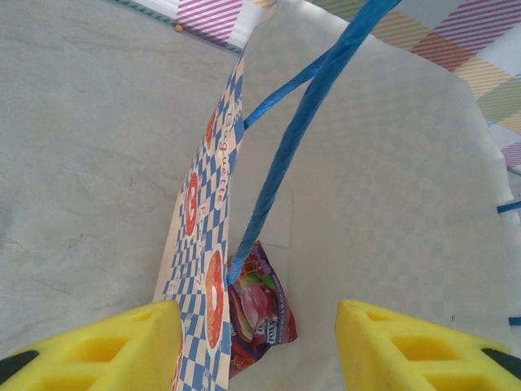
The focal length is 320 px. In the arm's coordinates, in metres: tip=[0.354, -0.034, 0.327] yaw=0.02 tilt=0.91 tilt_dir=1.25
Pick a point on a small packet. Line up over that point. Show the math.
Small packet: pixel (256, 314)
Where the gripper would land: (215, 320)
Offset right in the image ≈ 0.112 m
Offset up in the image ≈ 0.012 m
Image right, in the arm's axes = (cos(yaw), sin(yaw)) = (cos(0.02), sin(0.02)) = (1.000, 0.020)
Image up, in the arm's axes = (-sin(yaw), cos(yaw)) = (-0.020, 1.000)
Move = offset right × image right + offset up × image up = 0.112 × (1.000, 0.020) + 0.012 × (-0.020, 1.000) = (0.112, 0.014) m
New position = tip + move = (0.354, -0.034) + (0.112, 0.014) = (0.466, -0.020) m
Length of the move = √(0.112² + 0.014²) = 0.113 m
Lined up before the move (within 0.02 m)? 0.113 ≥ 0.02, so no
